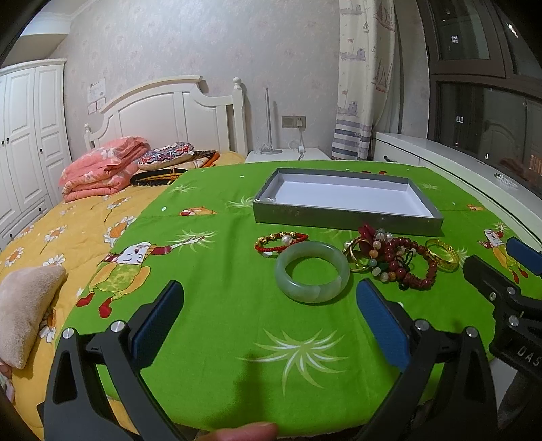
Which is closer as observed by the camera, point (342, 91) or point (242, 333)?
point (242, 333)

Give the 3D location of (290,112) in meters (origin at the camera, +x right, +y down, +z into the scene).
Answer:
(0.147, -0.798, 1.365)

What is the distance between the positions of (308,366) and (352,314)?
0.065 m

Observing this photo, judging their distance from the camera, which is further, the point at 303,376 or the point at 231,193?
the point at 231,193

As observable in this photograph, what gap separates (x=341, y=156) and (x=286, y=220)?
1.062m

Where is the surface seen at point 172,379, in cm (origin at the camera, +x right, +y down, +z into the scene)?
(-8.0, 12.7, 12.1)

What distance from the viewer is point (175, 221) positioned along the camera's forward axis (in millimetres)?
334

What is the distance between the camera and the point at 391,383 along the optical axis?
10.5 centimetres

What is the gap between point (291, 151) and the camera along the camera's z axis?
1389 mm

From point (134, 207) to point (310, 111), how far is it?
1.299m

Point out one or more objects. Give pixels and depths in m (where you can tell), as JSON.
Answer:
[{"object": "shallow grey box", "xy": [345, 217], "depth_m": 0.274}, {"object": "yellow quilt", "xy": [68, 237]}, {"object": "pale green jade bangle", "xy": [312, 271]}, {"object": "green cartoon-print cloth", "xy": [236, 325], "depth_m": 0.171}, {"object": "gold bangle", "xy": [442, 257]}, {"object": "red-and-gold corded bracelet", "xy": [279, 242]}]

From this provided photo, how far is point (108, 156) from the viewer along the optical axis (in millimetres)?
996

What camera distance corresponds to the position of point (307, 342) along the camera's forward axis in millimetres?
152

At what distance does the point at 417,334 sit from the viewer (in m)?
0.055

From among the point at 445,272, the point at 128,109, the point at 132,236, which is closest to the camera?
the point at 445,272

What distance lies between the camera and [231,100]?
4.178 feet

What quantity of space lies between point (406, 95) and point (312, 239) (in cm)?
116.4

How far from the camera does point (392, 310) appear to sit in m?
0.074
